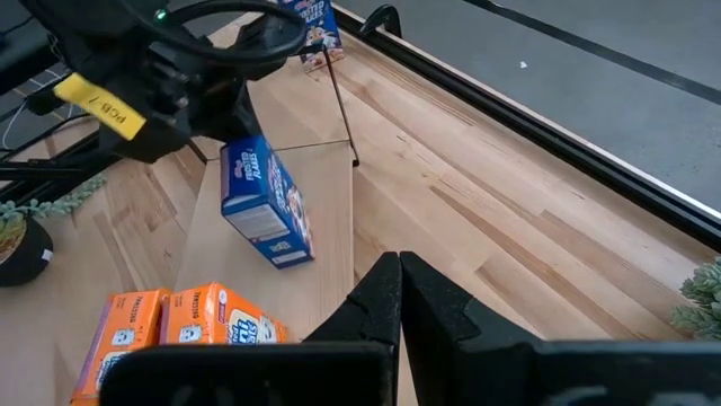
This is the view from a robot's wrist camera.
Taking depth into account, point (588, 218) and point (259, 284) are 0.364 m apart.
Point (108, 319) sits 0.244 m from the camera.
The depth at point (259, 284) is 0.380 m.
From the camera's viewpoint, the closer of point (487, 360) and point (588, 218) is point (487, 360).
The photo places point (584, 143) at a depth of 0.445 m.
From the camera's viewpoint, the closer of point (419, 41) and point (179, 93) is point (179, 93).
